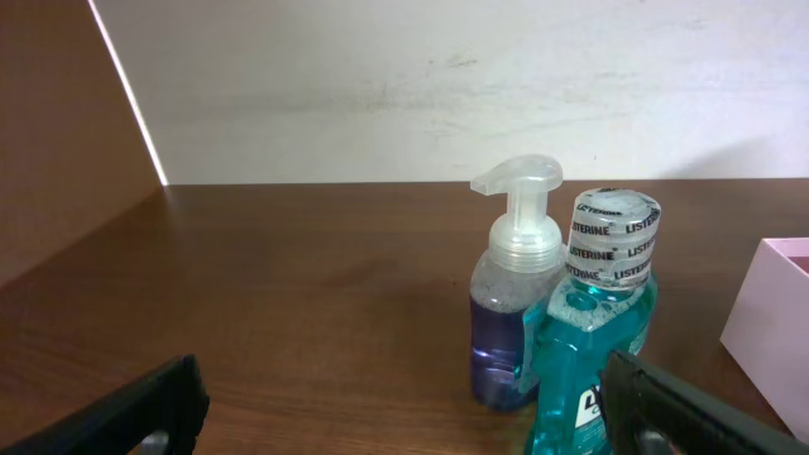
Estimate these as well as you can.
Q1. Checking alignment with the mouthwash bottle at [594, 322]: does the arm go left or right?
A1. right

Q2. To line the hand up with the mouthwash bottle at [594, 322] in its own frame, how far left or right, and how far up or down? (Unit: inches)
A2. right by 3.0 in / down by 1.3 in

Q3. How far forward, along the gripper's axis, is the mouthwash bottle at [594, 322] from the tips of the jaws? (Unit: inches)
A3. 2.3 in

